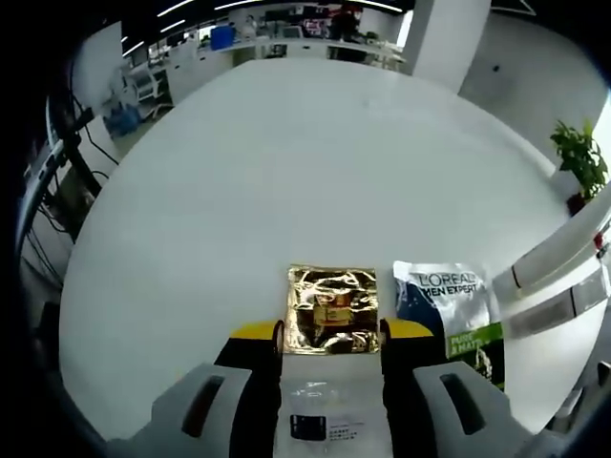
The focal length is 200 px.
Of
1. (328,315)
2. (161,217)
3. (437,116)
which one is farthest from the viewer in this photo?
(437,116)

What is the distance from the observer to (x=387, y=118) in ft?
0.976

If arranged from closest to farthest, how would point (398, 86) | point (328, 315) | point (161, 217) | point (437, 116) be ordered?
1. point (328, 315)
2. point (161, 217)
3. point (437, 116)
4. point (398, 86)

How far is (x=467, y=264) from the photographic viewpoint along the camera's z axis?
159mm

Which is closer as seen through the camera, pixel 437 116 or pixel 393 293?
pixel 393 293

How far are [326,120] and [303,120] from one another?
3.4 cm

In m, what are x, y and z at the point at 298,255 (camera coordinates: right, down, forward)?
(-0.020, 0.015, 0.150)

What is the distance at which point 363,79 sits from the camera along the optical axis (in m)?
0.444

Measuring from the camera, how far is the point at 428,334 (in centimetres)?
7.8

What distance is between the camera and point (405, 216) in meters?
0.182

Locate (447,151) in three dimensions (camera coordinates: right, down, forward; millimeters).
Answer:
(201, -139, 270)

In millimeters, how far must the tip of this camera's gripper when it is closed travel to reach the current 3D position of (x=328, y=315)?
6

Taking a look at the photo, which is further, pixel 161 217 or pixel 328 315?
pixel 161 217

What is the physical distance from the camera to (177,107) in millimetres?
305

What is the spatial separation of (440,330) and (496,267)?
0.116 metres

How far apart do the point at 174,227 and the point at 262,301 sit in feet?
0.373

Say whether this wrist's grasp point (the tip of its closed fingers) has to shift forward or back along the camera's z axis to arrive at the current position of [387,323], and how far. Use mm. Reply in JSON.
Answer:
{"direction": "back", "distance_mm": 33}

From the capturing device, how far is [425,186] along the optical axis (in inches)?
8.27

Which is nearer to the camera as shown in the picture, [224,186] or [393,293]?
[393,293]

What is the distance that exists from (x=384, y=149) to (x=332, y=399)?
10.56 inches

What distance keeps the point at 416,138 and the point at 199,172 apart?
31.2cm

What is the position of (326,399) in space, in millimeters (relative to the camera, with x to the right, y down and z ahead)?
(1, 105, 98)

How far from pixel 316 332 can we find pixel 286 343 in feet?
0.068

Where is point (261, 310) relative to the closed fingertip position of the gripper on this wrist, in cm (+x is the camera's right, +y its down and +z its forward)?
(-4.1, 0.1, 0.2)

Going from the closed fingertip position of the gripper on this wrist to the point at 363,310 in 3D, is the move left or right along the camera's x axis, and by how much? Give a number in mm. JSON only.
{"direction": "right", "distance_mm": 28}

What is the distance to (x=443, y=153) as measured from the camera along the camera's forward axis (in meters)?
0.263

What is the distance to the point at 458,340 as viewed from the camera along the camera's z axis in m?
0.118
